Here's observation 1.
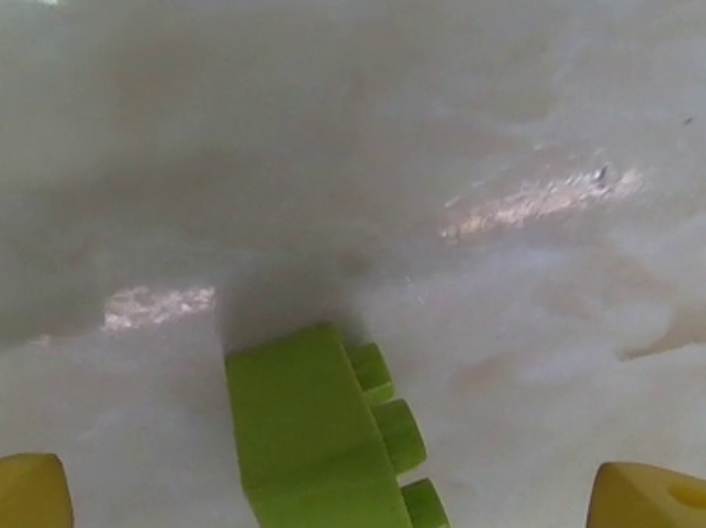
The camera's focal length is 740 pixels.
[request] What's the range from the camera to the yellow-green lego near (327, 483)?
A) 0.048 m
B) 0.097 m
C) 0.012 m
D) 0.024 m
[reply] B
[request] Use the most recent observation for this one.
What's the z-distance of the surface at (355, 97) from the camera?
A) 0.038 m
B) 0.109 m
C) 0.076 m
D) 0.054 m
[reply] B
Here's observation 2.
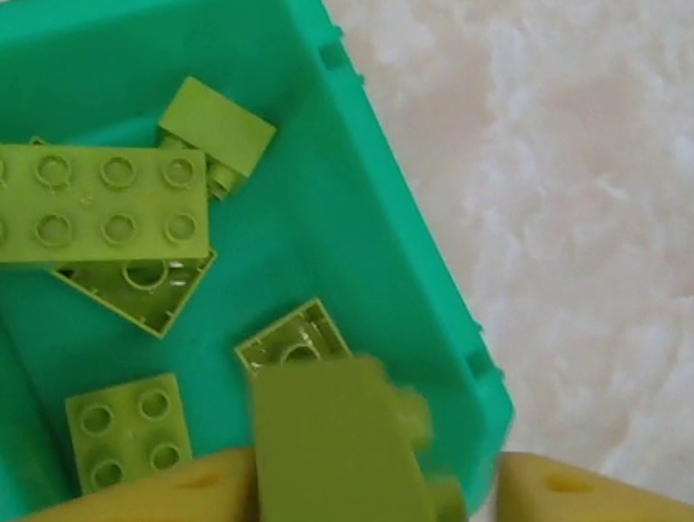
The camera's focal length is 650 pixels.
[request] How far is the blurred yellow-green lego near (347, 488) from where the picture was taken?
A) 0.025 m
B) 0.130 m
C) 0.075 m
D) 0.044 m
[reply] C
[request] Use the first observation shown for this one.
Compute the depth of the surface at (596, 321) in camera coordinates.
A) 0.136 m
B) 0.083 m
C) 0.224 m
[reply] A
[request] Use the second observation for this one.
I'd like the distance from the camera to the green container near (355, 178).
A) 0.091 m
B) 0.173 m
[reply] B
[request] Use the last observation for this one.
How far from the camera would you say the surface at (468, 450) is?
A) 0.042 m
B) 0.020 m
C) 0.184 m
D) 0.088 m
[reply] C
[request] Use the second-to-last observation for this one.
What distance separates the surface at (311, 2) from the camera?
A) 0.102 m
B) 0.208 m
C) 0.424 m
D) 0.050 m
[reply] A
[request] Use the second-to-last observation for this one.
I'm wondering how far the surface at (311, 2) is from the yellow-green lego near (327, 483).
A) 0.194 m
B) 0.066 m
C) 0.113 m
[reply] B
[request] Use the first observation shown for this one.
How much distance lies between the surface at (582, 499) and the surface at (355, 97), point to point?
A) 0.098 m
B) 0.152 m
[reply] A
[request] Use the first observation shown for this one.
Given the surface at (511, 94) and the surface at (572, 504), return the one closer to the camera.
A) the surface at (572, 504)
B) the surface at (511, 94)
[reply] B
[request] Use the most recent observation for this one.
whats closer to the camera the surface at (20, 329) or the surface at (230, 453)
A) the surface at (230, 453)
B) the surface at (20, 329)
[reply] A
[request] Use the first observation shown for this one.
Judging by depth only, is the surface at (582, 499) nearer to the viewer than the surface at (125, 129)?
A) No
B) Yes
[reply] A
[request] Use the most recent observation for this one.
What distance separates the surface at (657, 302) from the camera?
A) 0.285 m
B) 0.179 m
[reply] A
